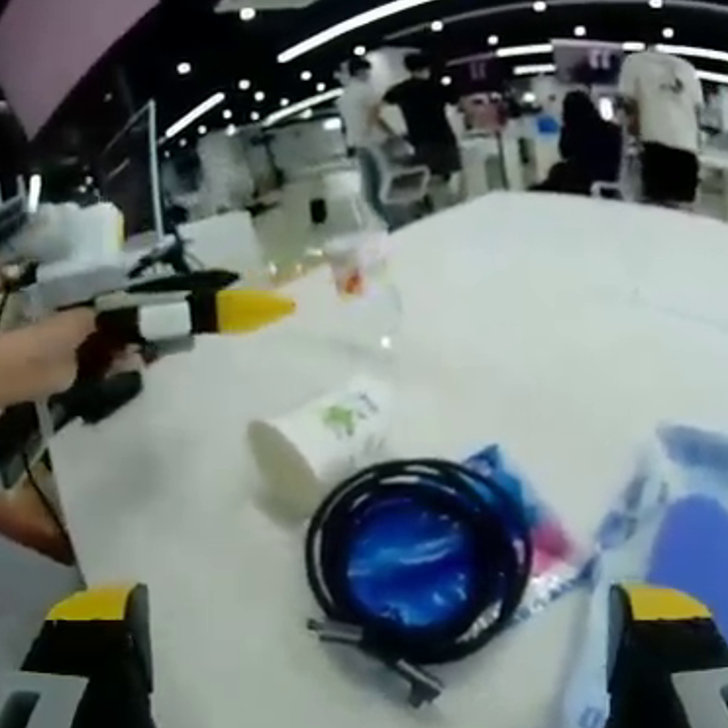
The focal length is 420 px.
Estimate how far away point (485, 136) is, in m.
2.893
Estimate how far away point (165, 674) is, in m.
0.180
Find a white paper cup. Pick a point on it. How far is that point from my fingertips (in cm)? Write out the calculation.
Where the fingertips would meet: pixel (408, 577), depth ≈ 12.8 cm
White paper cup: pixel (307, 450), depth ≈ 24.1 cm
Ahead = object depth - fingertip depth = 24.1 - 12.8 = 11.3 cm
Right of the fingertips ≈ -5.0 cm
Down from the fingertips ≈ -3.1 cm
Straight-line distance = sqrt(ahead^2 + right^2 + down^2) = sqrt(11.3^2 + (-5.0)^2 + (-3.1)^2) = 12.7 cm
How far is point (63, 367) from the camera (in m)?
0.228
